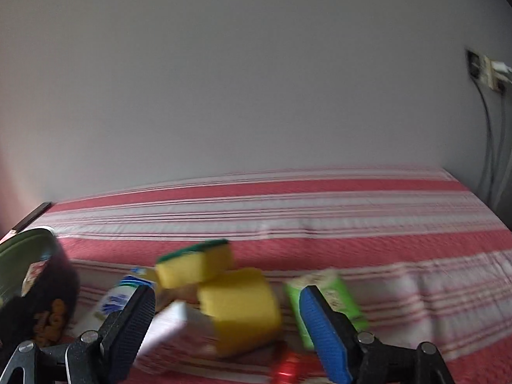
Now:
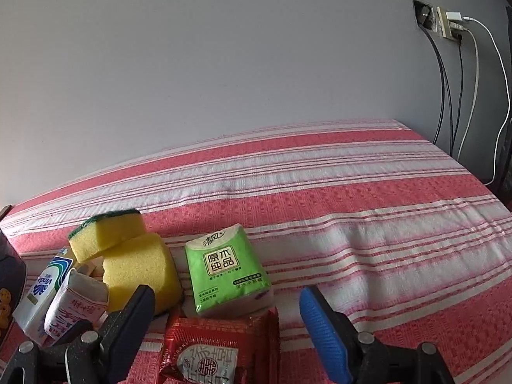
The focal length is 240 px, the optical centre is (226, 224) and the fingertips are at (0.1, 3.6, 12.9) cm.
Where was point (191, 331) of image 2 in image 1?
[307, 366]
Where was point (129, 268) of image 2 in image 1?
[235, 302]
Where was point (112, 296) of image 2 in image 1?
[219, 330]
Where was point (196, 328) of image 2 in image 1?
[311, 364]
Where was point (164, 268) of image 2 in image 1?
[272, 306]
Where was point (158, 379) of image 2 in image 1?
out of view
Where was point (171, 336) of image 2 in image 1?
[286, 370]
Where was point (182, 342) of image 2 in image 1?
[300, 375]
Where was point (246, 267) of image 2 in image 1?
[351, 310]
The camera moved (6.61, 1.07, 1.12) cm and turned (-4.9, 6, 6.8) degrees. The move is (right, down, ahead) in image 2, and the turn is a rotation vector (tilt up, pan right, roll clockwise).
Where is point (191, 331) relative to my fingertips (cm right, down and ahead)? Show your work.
Match in image 1: (307, 366)
Lens distortion: too large to triangulate
Depth by eye ≈ 11.7 cm
Right of the camera ≈ -1.8 cm
Down from the camera ≈ 5.6 cm
From the fingertips = (right, down, depth) - fingertips = (-1.8, 5.6, 11.7) - (0.1, 3.6, 12.9) = (-1.9, 2.0, -1.2) cm
Would closing now pinch that exact spot? maybe
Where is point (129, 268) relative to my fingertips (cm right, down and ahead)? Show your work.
Match in image 1: (235, 302)
Lens distortion: too large to triangulate
Depth by eye ≈ 16.5 cm
Right of the camera ≈ -7.2 cm
Down from the camera ≈ 3.2 cm
From the fingertips = (right, down, depth) - fingertips = (-7.2, 3.2, 16.5) - (0.1, 3.6, 12.9) = (-7.3, -0.4, 3.6) cm
Would closing now pinch that exact spot? no
